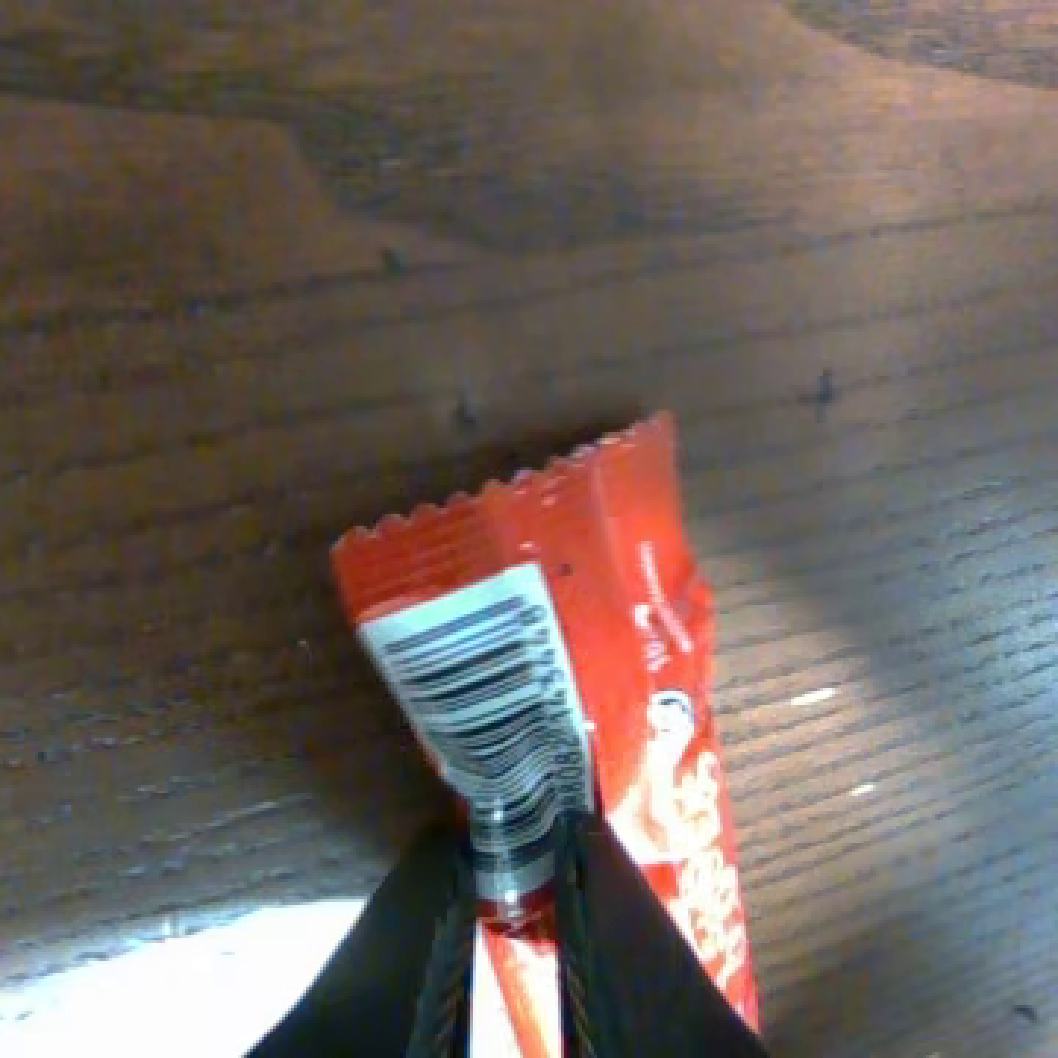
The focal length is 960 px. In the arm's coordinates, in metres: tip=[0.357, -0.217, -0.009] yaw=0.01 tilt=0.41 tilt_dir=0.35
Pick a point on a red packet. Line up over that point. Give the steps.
Red packet: at (524, 592)
Going straight down, the gripper lands at: (490, 865)
Gap right in the picture: about 0.000 m
Gap up in the picture: about 0.032 m
Picture right, in the arm's axes = (cos(yaw), sin(yaw)) = (cos(0.01), sin(0.01)) = (1.000, 0.010)
Picture up, in the arm's axes = (-sin(yaw), cos(yaw)) = (-0.010, 1.000)
Move = gap right * picture right + gap up * picture up = 0.000 * (1.000, 0.010) + 0.032 * (-0.010, 1.000) = (0.000, 0.032) m
New position = tip + move = (0.357, -0.217) + (0.000, 0.032) = (0.357, -0.185) m
Distance to move = sqrt(0.000^2 + 0.032^2) = 0.032 m
Lined up before moving (within 0.02 m)? 0.032 >= 0.02, so no
